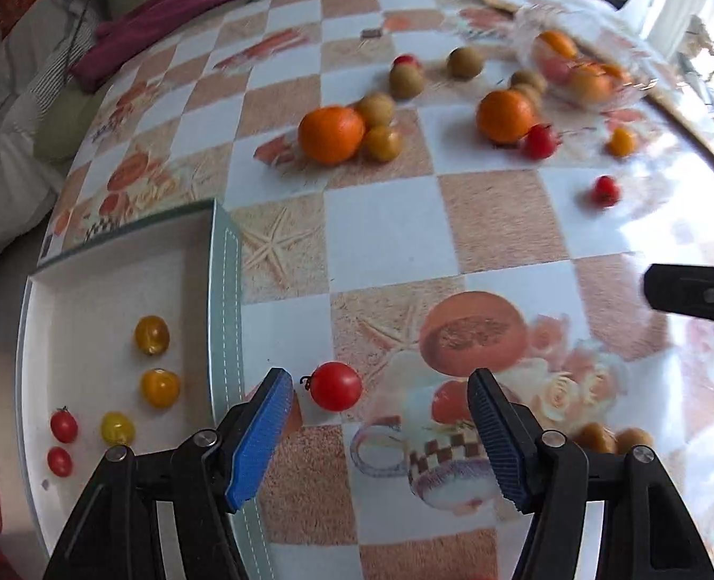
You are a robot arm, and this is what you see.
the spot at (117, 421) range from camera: 13.4 centimeters
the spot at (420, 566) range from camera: 11.3 centimeters
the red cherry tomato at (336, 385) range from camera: 13.2 centimeters
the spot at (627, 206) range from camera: 15.6 centimeters
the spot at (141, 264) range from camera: 18.5 centimeters
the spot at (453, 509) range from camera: 12.2 centimeters
